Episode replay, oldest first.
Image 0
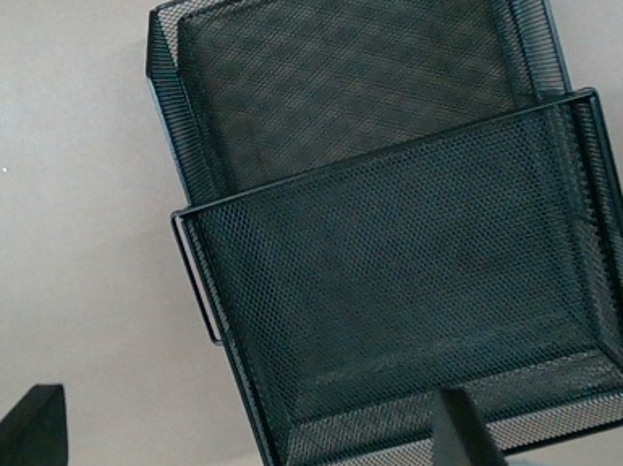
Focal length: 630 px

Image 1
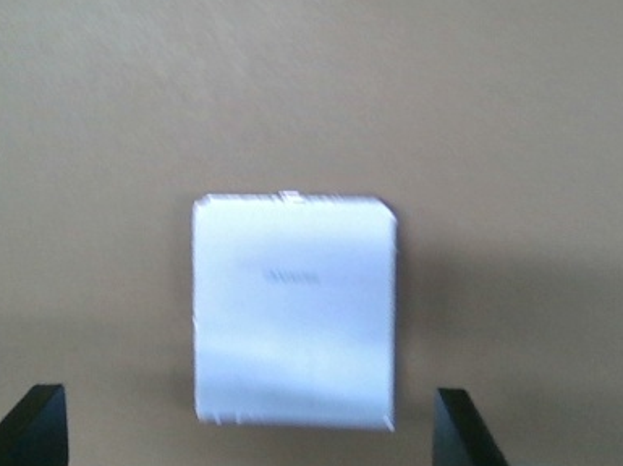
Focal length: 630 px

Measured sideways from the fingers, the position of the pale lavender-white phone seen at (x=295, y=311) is 11 mm right.
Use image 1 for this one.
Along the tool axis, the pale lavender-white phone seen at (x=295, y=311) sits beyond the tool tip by 72 mm.
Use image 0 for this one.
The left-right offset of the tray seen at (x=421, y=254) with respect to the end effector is 117 mm right.
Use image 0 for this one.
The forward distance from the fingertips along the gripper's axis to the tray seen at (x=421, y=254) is 350 mm.
